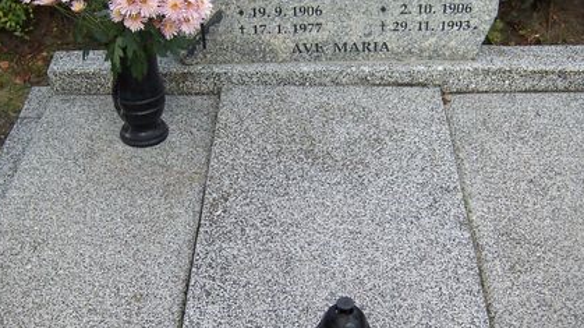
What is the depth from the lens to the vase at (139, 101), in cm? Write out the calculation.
Opposite edges: (127, 64), (144, 147)
Physical size across the line of sight ≈ 22.2 cm
Apparent size = √((144 - 127)² + (147 - 64)²) = 85 px
Focal length ≈ 850 px
Depth = focal length × physical size / apparent size = 850 × 22.2 / 85 = 222.0 cm
